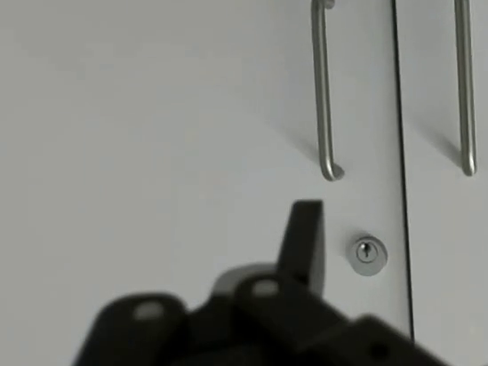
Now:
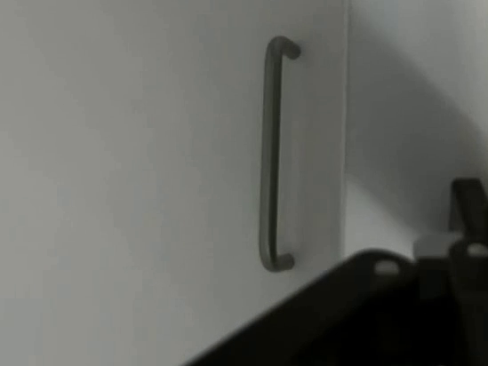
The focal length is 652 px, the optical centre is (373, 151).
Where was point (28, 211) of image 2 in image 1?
[132, 157]
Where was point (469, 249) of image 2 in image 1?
on the gripper
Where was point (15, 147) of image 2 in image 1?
[113, 104]
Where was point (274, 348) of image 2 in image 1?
on the gripper
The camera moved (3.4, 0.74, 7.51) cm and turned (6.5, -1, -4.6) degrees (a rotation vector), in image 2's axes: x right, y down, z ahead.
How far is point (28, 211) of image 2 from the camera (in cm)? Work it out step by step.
In image 1: (132, 157)
Lens distortion: small
With the camera's turn undone = (132, 157) rotated by (-6.5, 1, 4.6) degrees = (141, 212)
Disparity in x = 141 - 28 = 113 px
Pixels from centre = 141 - 373 = -232 px
Depth = (focal length × move right - pixels from centre × move ahead) / disparity = (652 × 3.4 - (-232) × 7.51) / 113 = (2216.8 - (-1742.32)) / 113 = 3959.12 / 113 = 35.0 cm
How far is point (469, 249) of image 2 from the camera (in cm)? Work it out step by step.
In image 1: it moves with the camera, so can't triangulate
Depth by eye ≈ 12.8 cm
